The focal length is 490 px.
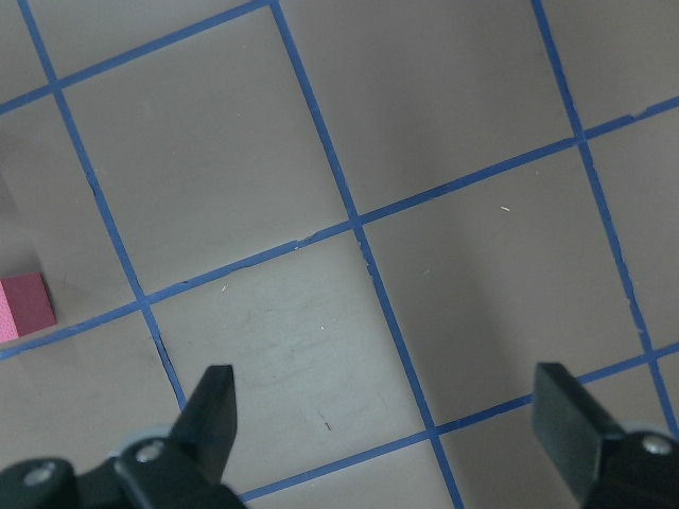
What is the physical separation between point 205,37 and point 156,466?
49.8 centimetres

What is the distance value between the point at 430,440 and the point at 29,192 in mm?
490

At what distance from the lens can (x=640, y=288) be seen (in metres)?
0.497

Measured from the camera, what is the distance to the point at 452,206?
50.1 centimetres

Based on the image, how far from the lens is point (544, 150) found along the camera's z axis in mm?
498

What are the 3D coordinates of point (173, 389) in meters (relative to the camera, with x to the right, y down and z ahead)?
(-0.176, 0.139, 0.512)

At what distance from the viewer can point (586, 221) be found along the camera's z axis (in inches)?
19.60

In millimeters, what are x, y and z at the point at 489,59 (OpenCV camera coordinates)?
(150, -200, 501)

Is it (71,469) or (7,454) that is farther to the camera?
(7,454)

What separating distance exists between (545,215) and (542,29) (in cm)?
18.9

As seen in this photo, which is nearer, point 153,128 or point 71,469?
point 71,469

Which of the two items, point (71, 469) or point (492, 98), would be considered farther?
point (492, 98)

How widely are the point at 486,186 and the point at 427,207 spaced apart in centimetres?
6.4

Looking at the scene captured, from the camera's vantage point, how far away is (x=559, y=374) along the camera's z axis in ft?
0.415

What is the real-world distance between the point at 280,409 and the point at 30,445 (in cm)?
27.0

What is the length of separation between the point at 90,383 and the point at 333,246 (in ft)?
0.960

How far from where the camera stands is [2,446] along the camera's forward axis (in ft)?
1.704

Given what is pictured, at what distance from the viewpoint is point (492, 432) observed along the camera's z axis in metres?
0.502

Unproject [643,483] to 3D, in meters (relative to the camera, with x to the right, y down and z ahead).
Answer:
(0.056, 0.042, 0.090)

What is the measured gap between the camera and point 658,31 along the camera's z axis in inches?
19.57

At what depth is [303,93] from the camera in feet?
1.649
